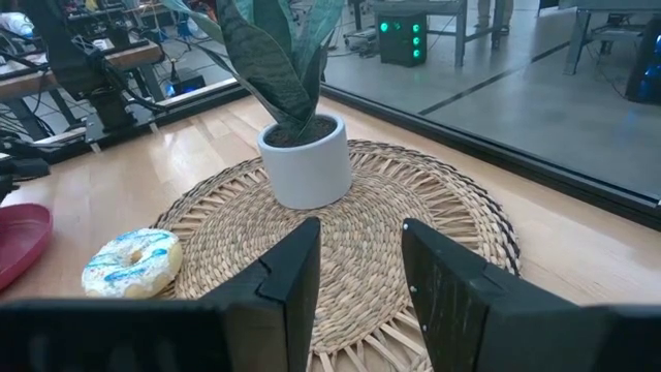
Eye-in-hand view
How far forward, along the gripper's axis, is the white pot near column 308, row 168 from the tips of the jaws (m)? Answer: 0.227 m.
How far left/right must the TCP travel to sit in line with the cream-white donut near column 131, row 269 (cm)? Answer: Left by 18.5 cm.
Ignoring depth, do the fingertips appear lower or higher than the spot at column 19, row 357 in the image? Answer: Higher.
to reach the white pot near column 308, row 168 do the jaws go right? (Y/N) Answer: N.
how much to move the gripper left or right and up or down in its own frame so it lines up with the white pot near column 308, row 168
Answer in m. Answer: Left by 0.033 m; down by 0.049 m.
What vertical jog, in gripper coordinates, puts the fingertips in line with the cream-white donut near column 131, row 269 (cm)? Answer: Down by 11.7 cm.
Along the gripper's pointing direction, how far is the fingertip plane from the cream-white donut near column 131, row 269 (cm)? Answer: 14.9 cm.
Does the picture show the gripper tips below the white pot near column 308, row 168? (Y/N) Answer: Y.
